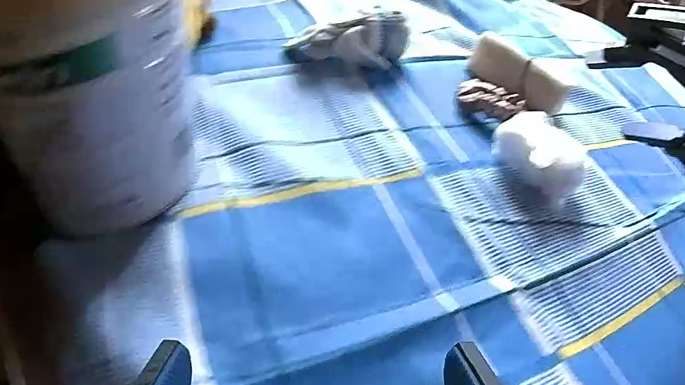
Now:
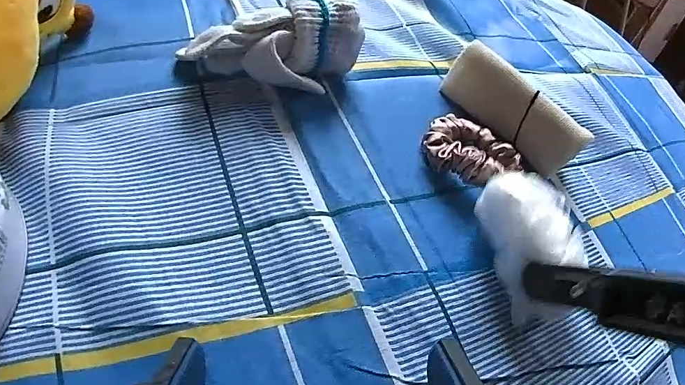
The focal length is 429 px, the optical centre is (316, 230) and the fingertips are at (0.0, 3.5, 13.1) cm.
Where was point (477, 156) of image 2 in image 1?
[493, 99]
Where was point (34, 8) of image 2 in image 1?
[192, 6]
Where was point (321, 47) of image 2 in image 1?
[384, 38]
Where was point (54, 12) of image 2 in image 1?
[200, 13]
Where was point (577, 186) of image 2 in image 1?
[572, 127]
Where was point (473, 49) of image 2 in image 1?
[486, 38]
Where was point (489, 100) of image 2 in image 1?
[500, 70]
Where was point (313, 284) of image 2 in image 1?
[394, 164]
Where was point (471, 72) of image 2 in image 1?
[487, 53]
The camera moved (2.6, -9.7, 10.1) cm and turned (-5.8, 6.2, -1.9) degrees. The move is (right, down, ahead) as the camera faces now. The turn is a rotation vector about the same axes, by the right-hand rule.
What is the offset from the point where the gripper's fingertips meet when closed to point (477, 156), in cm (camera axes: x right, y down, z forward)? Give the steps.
Match in image 1: (493, 99)
Lens distortion: too large to triangulate
Depth ≈ 22.4 cm
Right of the camera ≈ 9.0 cm
Down from the camera ≈ -4.1 cm
From the fingertips = (right, down, depth) - fingertips = (9.0, -4.1, 22.4) - (0.0, 3.5, 13.1) = (9.0, -7.6, 9.3) cm
Would the fingertips close on that exact spot? no
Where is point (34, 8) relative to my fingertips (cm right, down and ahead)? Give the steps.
Match in image 1: (192, 6)
Lens distortion: too large to triangulate
Depth ≈ 16.4 cm
Right of the camera ≈ -14.6 cm
Down from the camera ≈ -11.5 cm
From the fingertips = (right, down, depth) - fingertips = (-14.6, -11.5, 16.4) - (0.0, 3.5, 13.1) = (-14.6, -15.0, 3.3) cm
Would the fingertips close on that exact spot? no
